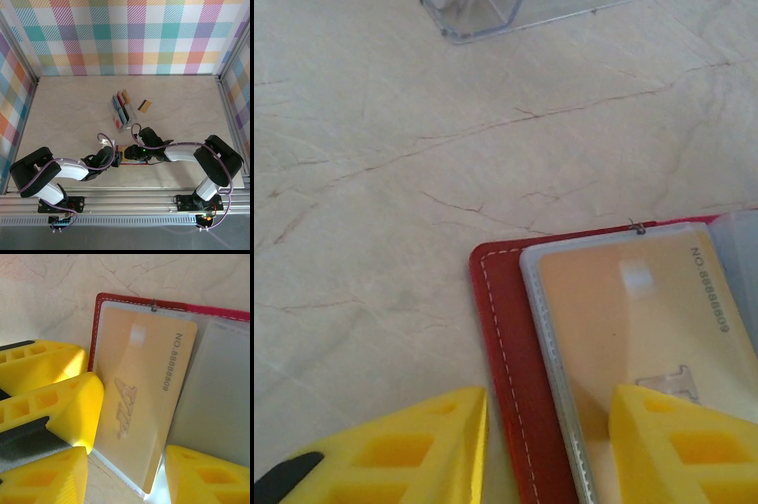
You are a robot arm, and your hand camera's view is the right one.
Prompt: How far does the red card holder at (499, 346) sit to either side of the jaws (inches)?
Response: Left 0.5 inches

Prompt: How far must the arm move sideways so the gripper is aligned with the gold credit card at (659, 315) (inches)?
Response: Right 1.1 inches

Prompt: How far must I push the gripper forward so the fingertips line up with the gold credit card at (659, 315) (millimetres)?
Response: About 21 millimetres

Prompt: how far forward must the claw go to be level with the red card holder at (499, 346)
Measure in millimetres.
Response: About 13 millimetres

